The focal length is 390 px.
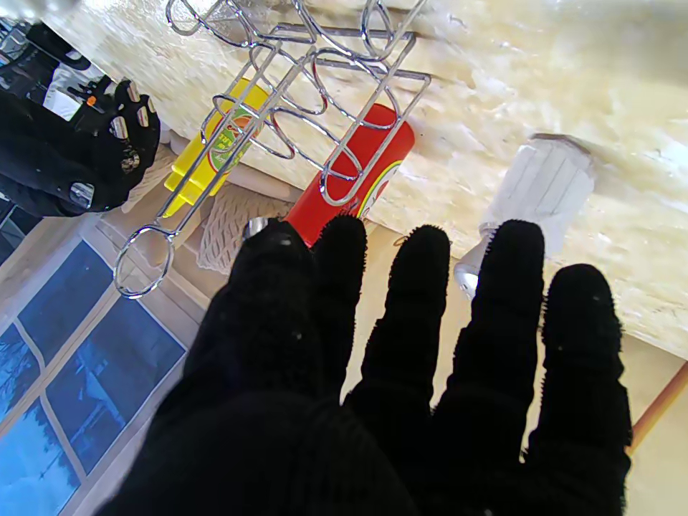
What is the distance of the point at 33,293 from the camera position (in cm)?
85.1

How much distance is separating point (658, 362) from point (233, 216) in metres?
0.623

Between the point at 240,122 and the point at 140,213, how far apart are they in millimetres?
549

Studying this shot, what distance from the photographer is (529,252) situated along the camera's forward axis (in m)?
0.116

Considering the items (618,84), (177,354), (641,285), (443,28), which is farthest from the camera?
(177,354)

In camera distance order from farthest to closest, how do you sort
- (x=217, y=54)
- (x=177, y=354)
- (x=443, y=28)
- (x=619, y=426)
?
(x=177, y=354) → (x=217, y=54) → (x=443, y=28) → (x=619, y=426)

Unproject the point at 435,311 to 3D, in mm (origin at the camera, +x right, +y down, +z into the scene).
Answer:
(28, 16, 119)

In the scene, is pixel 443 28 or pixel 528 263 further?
pixel 443 28

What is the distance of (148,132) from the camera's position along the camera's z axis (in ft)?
0.920

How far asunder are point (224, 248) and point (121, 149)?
16.41 inches

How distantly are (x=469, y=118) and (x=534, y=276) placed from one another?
15.0 centimetres

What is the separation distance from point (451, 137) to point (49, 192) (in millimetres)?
257

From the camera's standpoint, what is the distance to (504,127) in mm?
222

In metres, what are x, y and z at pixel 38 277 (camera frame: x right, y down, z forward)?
(-0.678, 0.044, 0.876)

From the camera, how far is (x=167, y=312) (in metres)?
0.634

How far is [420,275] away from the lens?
0.121m

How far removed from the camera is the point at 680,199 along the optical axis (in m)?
0.189

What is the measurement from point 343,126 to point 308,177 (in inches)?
8.64

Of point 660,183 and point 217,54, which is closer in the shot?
point 660,183

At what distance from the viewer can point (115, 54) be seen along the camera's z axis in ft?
1.975

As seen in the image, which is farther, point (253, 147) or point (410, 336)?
point (253, 147)

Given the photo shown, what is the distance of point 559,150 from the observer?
7.81 inches

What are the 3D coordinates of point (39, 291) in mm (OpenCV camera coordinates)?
(-654, 72, 847)
